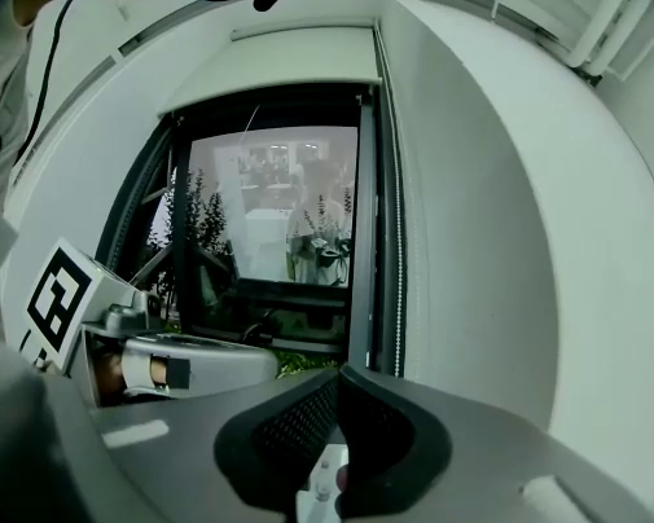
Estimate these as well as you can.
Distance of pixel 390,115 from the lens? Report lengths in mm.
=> Depth: 392 millimeters.
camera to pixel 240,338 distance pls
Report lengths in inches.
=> Roughly 25.5 inches.
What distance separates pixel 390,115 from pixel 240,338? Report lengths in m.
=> Just about 0.809 meters.
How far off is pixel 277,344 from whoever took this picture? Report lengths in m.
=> Maybe 0.632 meters.
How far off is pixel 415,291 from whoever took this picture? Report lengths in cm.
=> Close to 25.1 centimeters.
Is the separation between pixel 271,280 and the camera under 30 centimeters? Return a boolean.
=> false
